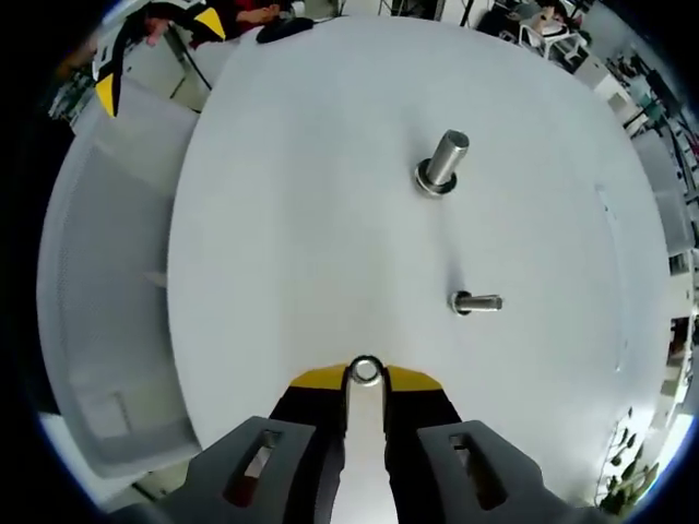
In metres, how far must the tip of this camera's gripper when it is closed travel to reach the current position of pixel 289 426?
0.07

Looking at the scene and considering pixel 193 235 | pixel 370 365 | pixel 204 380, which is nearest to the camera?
pixel 370 365

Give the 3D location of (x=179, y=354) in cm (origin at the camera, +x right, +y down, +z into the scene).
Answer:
(-17.3, 8.4, 16.5)

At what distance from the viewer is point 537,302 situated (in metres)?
0.17

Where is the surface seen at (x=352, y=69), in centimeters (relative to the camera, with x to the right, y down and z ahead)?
(-0.6, -25.3, 21.6)

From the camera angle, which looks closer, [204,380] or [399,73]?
[204,380]

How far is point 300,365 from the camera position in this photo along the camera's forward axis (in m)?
0.17

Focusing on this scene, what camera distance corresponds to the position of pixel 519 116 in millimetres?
207

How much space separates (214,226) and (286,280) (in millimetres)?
91

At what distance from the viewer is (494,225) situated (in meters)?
0.18

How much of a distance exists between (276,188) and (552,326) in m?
0.30

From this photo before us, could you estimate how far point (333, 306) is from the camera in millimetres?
172

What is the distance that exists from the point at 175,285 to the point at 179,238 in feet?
0.16

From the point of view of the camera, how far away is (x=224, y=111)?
209mm

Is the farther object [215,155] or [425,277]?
[215,155]

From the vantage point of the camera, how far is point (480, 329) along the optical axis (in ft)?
0.55

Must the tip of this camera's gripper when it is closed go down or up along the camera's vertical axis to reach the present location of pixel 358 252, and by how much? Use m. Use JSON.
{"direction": "up", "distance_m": 0.073}

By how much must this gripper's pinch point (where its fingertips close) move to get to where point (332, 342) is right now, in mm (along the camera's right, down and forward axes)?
(-22, -6, 42)

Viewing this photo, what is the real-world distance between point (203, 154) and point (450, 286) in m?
0.29

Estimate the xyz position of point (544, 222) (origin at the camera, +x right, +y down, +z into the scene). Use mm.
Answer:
(197, -48, 182)

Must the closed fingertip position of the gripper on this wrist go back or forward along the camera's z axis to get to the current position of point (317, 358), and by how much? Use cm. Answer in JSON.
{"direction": "forward", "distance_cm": 4.0}

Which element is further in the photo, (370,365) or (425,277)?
(425,277)

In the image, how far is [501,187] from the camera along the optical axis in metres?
0.19

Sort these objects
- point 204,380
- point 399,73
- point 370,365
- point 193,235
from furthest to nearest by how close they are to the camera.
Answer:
point 399,73 > point 193,235 > point 204,380 > point 370,365

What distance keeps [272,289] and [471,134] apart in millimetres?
248

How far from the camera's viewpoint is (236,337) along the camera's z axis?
6.62 inches

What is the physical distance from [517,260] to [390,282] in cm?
12.2
